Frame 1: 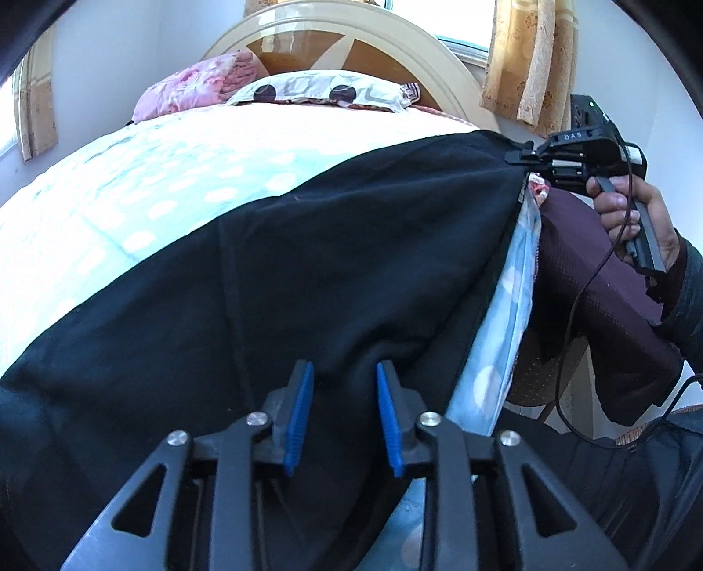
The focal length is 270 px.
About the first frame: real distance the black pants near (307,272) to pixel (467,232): 12.4 cm.
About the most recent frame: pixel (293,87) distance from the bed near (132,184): 66.2 cm.
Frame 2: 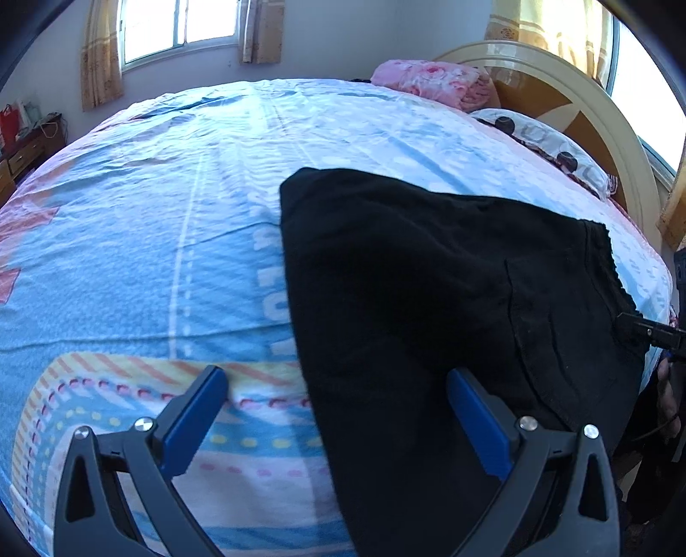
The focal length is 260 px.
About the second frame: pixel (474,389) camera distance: 8.6 cm.
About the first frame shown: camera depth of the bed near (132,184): 25.8 cm.
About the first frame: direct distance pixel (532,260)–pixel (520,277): 4.1 cm.
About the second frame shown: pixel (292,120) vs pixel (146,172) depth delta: 13.5 cm.
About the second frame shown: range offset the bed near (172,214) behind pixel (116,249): 3.0 cm.
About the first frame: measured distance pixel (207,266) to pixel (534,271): 26.0 cm.
